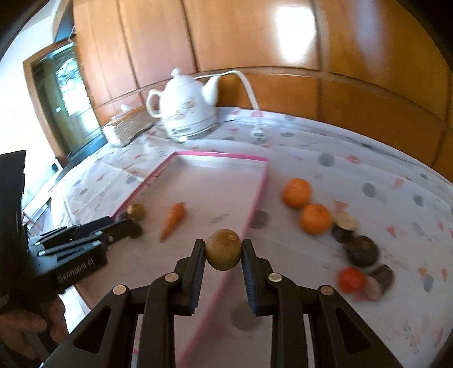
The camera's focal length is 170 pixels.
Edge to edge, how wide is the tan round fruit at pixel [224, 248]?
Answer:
Roughly 0.024m
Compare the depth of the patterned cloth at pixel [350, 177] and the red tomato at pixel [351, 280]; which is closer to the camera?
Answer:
The red tomato
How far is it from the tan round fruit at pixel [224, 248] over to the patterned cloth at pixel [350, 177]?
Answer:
Roughly 0.277m
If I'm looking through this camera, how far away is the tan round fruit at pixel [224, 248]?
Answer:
Roughly 0.107m
